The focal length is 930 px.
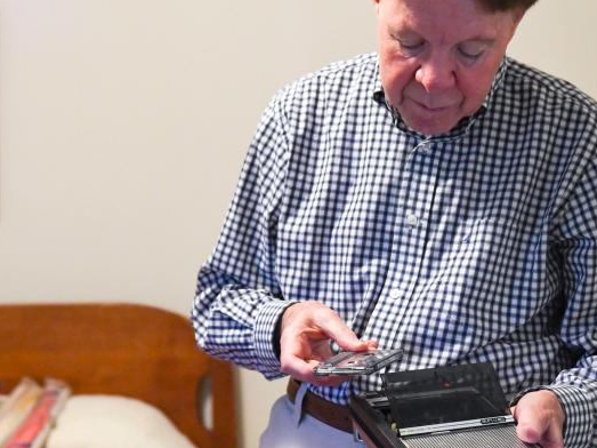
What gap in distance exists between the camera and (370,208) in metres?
1.14

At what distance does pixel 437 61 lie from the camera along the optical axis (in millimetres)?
1019

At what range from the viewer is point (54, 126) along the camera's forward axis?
260 centimetres

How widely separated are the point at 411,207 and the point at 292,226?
0.16m

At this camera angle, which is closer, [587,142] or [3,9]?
[587,142]

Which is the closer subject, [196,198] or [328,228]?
[328,228]

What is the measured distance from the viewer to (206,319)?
4.05 feet

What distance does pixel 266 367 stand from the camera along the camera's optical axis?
117 centimetres

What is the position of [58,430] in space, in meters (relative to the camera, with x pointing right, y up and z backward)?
(-0.59, -0.51, -2.30)

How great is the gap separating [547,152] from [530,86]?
0.31ft

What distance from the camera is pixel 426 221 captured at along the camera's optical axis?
1.13 metres

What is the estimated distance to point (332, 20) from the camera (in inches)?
103

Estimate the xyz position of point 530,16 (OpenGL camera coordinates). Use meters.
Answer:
(0.65, 0.58, -2.64)

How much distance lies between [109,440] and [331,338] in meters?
1.40

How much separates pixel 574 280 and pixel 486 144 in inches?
7.5

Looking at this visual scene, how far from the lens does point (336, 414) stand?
1.13 meters

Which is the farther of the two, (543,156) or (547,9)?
(547,9)

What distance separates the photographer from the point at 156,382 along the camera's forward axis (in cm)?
259

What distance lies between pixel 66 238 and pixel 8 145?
12.2 inches

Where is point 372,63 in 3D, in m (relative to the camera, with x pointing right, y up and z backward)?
(0.10, 0.21, -1.22)

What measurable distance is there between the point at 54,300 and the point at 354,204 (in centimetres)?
168
